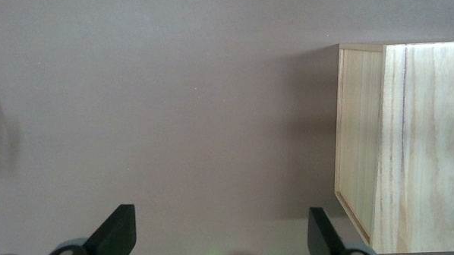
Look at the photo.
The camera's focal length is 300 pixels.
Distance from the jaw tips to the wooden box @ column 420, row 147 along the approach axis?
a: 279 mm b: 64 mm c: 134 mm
a: 279 mm
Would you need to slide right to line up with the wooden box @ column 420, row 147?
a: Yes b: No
a: Yes
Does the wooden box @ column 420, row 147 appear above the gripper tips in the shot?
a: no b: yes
b: yes
